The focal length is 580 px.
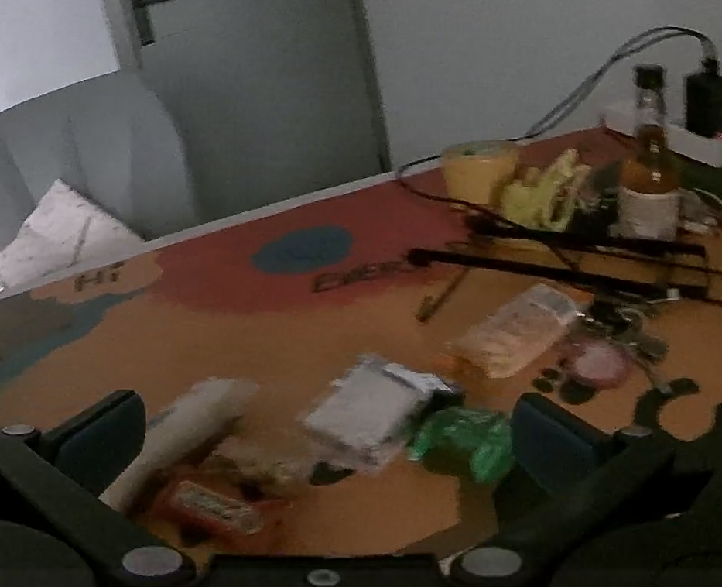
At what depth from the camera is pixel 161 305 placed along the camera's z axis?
1.621ft

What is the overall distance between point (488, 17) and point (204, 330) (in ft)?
3.398

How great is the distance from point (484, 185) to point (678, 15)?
1.504 ft

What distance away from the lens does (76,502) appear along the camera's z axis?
0.218 feet

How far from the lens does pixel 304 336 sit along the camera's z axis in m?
0.418

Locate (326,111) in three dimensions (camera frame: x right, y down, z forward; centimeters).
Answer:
(-12.3, -66.0, 204.6)

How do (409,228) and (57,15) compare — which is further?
(57,15)

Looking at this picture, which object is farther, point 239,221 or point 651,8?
point 651,8

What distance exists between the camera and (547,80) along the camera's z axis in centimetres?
104.5

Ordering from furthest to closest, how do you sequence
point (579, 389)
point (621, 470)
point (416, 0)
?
point (416, 0)
point (579, 389)
point (621, 470)

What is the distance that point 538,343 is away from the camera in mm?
344

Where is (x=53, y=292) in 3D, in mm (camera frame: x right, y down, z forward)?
(-328, 3, 559)

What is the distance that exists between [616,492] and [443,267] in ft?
1.313

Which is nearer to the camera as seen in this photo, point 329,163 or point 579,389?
point 579,389

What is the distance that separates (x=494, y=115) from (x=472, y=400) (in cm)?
111.9

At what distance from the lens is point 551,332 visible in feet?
1.137

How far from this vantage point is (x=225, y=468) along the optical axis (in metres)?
0.293

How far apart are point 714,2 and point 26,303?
2.978 feet

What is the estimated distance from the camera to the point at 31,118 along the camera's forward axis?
1.046 m

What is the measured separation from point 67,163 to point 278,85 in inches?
40.97

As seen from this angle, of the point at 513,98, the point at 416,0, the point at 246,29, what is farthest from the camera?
the point at 246,29

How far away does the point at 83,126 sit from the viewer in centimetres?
107.7

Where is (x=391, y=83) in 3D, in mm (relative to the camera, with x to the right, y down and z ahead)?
(109, -717, 1901)
